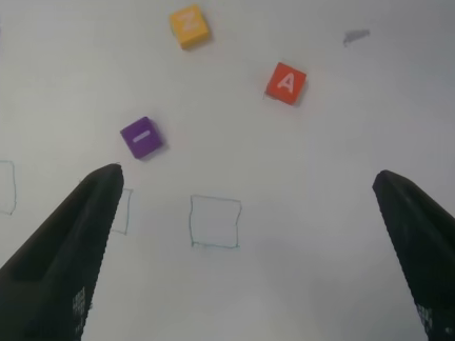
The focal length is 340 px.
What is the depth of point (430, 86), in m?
0.345
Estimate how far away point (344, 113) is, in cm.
34.3
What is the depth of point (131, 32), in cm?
33.6
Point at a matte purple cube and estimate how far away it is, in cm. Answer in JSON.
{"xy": [141, 136], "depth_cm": 32.1}
